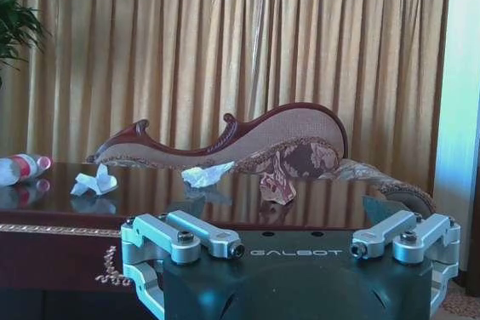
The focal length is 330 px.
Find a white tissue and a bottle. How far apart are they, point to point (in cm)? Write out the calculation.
White tissue: pixel (103, 183), depth ~ 71.1 cm
Bottle: pixel (18, 168), depth ~ 73.2 cm
Difference in the image plane ~ 20.3 cm
Depth difference = 73.2 - 71.1 = 2.1 cm
Straight-line distance = sqrt(difference in the image plane**2 + depth difference**2) = sqrt(20.3**2 + 2.1**2) = 20.4 cm
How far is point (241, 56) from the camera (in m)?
2.711
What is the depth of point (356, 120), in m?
2.824
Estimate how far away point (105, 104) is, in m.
2.696
